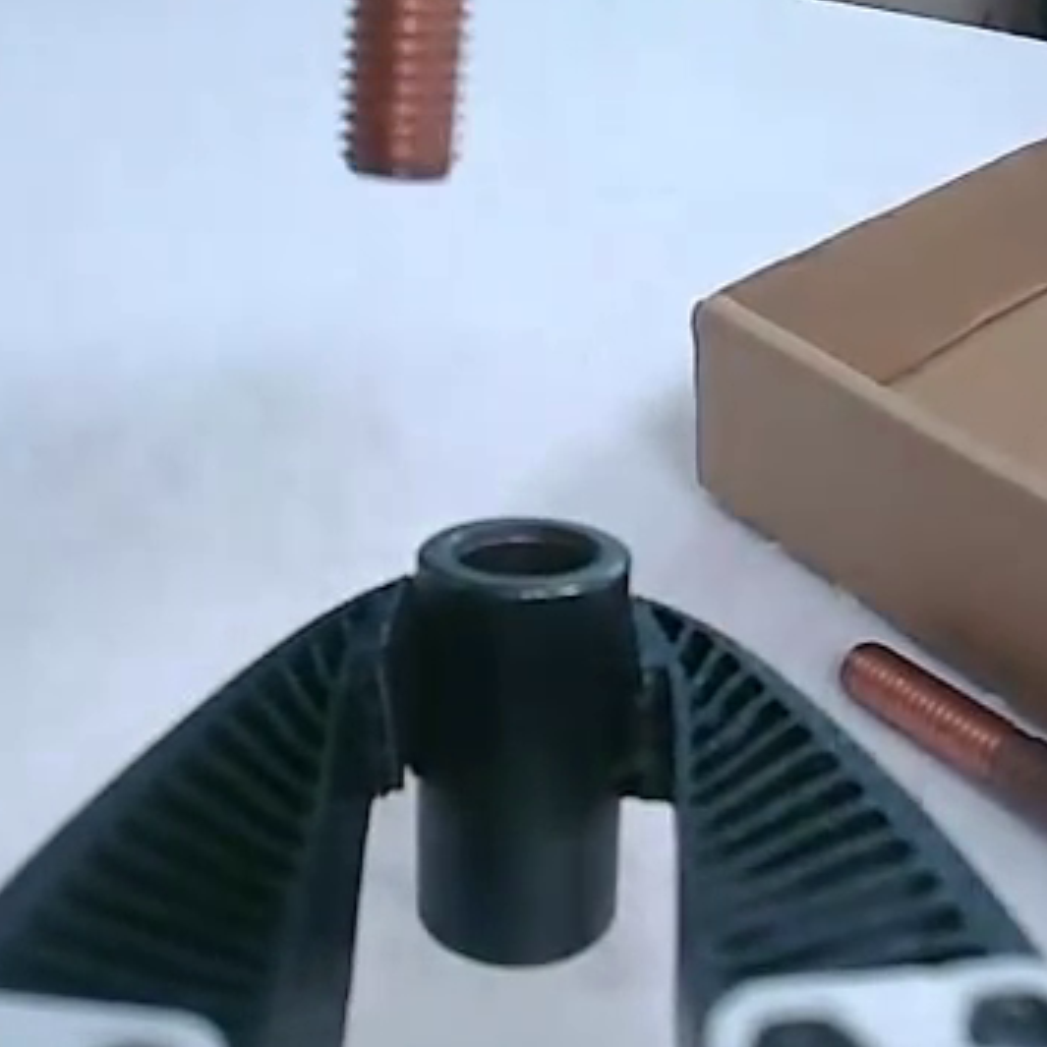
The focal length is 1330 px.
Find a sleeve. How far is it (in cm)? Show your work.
Position in the image: (520, 747)
Edge pixels: (514, 520), (514, 965)
Span in pixels = 965 - 520 = 445 px
True span ≈ 4.3 cm
Depth = focal length * true span / span in pixels = 1330 * 4.3 / 445 = 12.9 cm
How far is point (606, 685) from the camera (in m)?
0.124
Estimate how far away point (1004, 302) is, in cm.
31.5
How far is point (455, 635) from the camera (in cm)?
12.2
